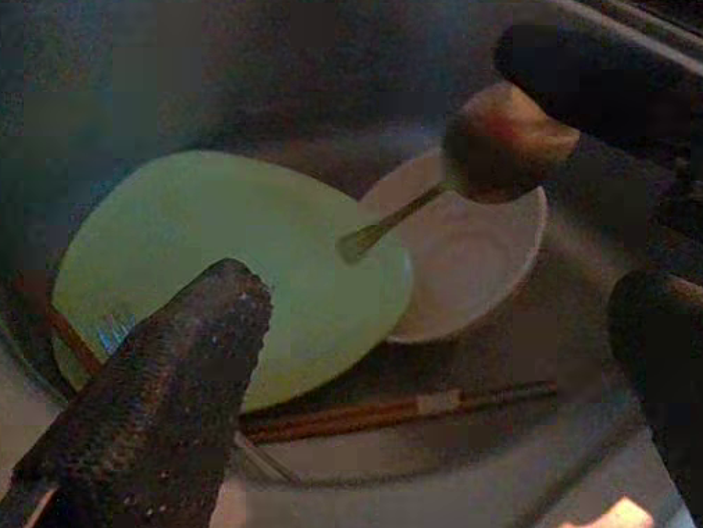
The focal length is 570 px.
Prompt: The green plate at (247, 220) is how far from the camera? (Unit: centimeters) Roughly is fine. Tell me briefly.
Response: It's 43 cm away.

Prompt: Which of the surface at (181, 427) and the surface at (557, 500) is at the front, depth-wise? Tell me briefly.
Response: The surface at (181, 427) is closer.

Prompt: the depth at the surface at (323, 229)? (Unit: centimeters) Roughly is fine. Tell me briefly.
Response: Looks like 43 cm.

